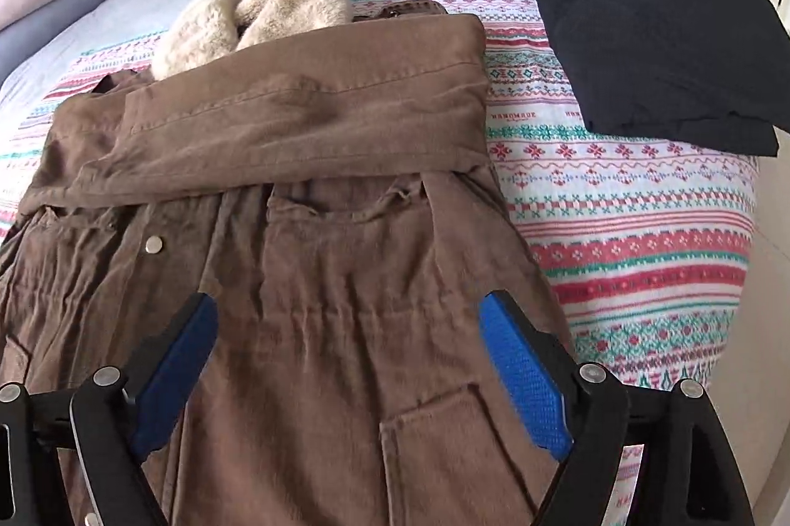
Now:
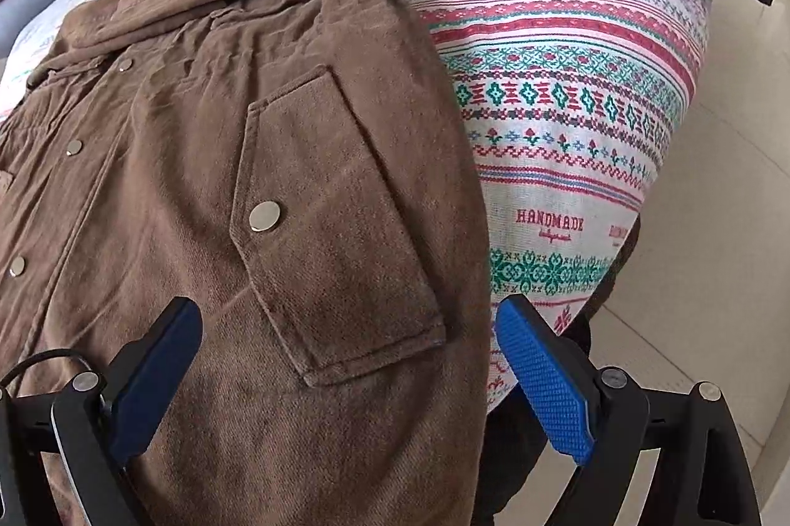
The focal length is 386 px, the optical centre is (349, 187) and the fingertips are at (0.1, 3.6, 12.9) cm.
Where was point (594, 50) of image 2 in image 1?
[695, 314]
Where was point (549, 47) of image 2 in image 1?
[663, 320]
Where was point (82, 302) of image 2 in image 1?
out of view
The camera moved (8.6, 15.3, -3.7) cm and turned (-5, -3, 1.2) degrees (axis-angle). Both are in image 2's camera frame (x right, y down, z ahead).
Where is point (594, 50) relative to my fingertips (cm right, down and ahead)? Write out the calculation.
Same point in image 1: (695, 314)
Lens distortion: too large to triangulate
Depth ≈ 19.5 cm
Right of the camera ≈ 15.4 cm
Down from the camera ≈ -8.6 cm
From the fingertips = (right, down, depth) - fingertips = (15.4, -8.6, 19.5) - (0.1, 3.6, 12.9) = (15.3, -12.2, 6.6) cm
Is that point where the fingertips would close? no
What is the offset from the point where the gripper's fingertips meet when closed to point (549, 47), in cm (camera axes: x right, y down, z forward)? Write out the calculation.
Same point in image 1: (663, 320)
Lens distortion: too large to triangulate
Depth ≈ 20.7 cm
Right of the camera ≈ 12.6 cm
Down from the camera ≈ -8.8 cm
From the fingertips = (right, down, depth) - fingertips = (12.6, -8.8, 20.7) - (0.1, 3.6, 12.9) = (12.5, -12.4, 7.8) cm
Is that point where the fingertips would close? no
